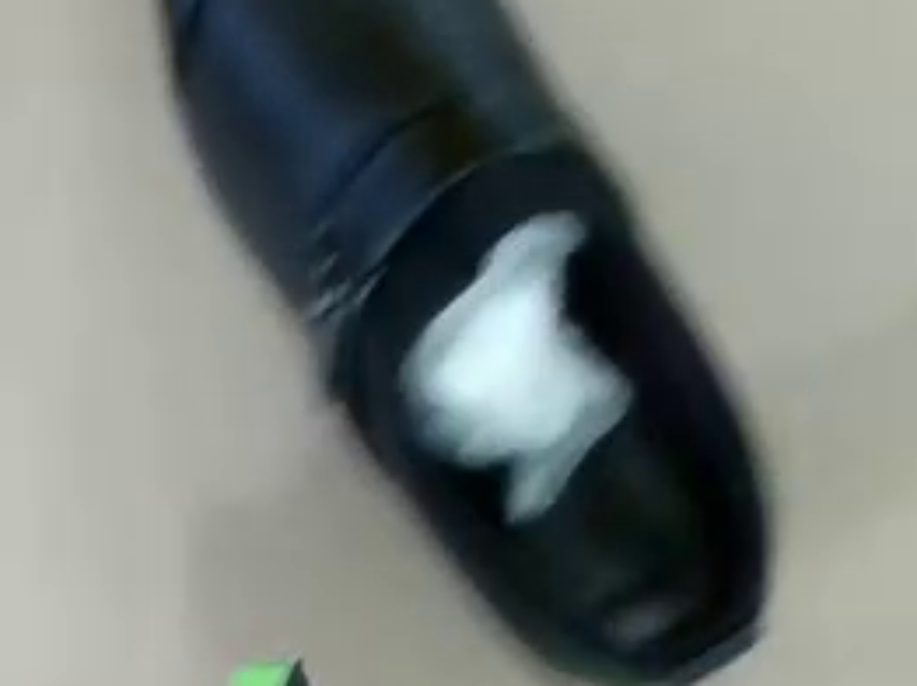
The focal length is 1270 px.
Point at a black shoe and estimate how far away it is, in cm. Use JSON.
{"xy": [379, 131], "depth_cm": 27.5}
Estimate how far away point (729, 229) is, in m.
0.366
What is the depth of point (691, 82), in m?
0.364
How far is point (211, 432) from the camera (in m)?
0.333
